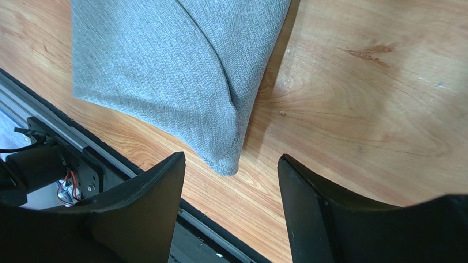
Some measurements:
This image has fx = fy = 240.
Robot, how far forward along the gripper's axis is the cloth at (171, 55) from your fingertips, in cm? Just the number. 10.5
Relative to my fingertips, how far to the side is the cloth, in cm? 5.4 left
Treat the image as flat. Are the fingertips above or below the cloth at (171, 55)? below
